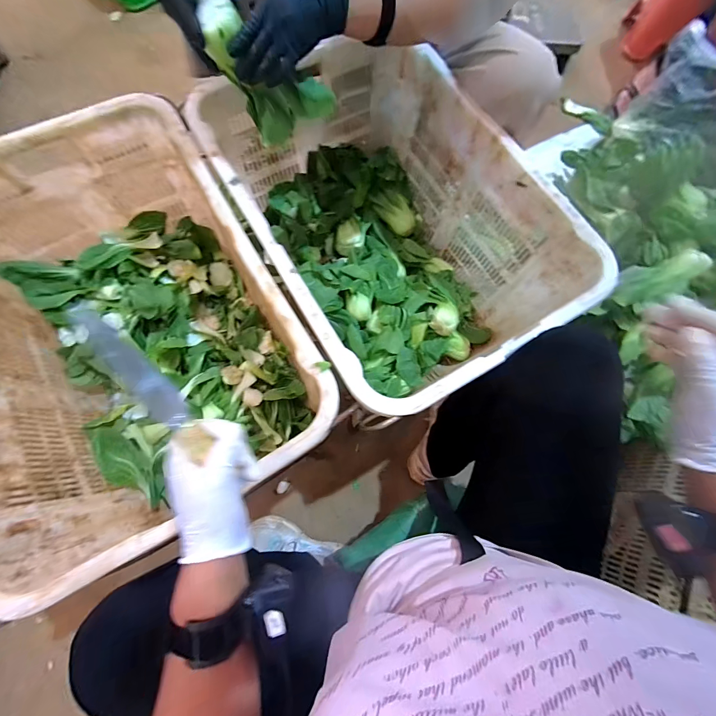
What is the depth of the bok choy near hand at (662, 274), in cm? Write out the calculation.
Opposite edges: (611, 295), (713, 263)
Actual size: about 20.8 cm
Size in the image = sqrt((713 - 611)^2 + (295 - 263)^2) = 107 px
Focal length: about 330 px
Distance = focal length * actual size / size in the image = 330 * 20.8 / 107 = 64.1 cm
